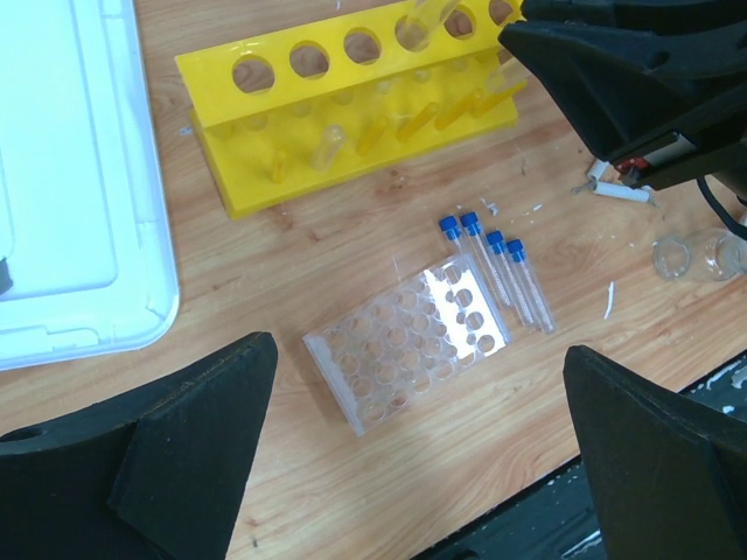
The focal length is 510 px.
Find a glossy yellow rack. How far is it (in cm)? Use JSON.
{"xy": [395, 98], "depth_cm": 33.4}
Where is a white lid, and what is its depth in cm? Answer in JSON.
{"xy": [41, 209], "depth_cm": 31.2}
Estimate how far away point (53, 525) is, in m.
0.061
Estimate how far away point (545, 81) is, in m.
0.244
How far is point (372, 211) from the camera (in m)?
0.380
